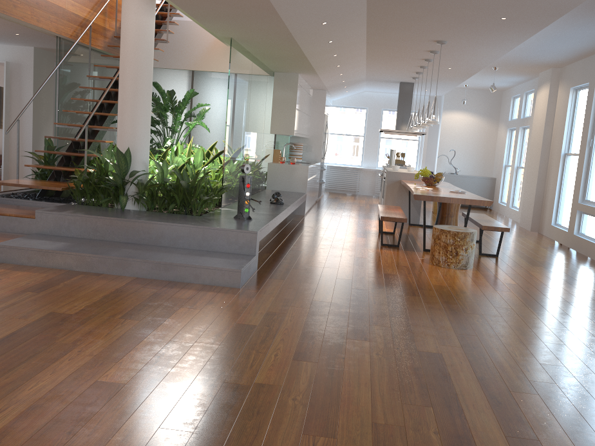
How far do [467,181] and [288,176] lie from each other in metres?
5.48

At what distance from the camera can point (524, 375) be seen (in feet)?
10.4

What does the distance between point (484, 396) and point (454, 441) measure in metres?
0.55

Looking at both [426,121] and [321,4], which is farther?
[426,121]

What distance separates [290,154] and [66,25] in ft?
16.0

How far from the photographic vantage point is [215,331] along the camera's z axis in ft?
11.5

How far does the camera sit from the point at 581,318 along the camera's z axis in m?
4.44

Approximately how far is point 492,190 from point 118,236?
9907mm

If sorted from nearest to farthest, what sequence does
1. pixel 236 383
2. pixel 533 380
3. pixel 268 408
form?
pixel 268 408
pixel 236 383
pixel 533 380

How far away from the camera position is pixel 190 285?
4516 millimetres

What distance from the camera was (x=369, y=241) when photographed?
23.9 feet

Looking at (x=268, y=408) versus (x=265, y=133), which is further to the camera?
(x=265, y=133)

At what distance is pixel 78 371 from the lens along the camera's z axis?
2.79 metres

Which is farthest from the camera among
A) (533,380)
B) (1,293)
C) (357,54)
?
(357,54)

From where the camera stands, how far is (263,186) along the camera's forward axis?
30.1 feet

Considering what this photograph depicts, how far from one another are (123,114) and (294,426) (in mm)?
4228

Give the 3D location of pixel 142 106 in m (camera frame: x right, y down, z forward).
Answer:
(-1.56, -1.17, 5.75)

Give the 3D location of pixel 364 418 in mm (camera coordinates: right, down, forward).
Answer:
(299, 865, 2537)

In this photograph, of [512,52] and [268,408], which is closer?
[268,408]

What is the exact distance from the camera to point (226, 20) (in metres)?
5.40

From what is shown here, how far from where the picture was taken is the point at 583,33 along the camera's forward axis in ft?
21.8

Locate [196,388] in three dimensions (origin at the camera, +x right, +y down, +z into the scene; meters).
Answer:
(-0.48, 0.78, 2.70)

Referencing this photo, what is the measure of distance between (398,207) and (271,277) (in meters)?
3.53
